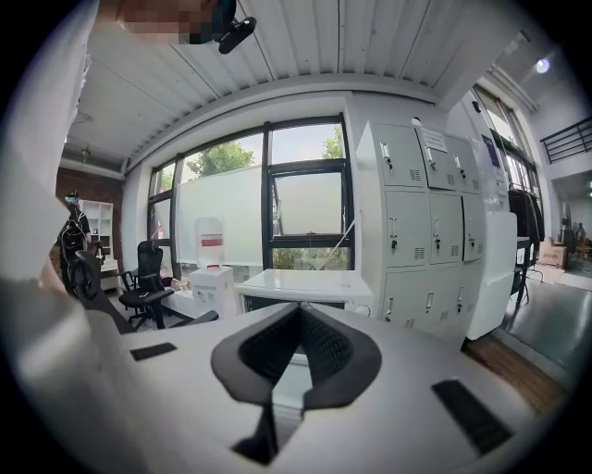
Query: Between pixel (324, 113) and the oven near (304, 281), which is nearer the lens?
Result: the oven near (304, 281)
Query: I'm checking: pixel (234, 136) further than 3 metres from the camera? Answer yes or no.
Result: no
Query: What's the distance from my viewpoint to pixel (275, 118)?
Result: approx. 1.43 metres
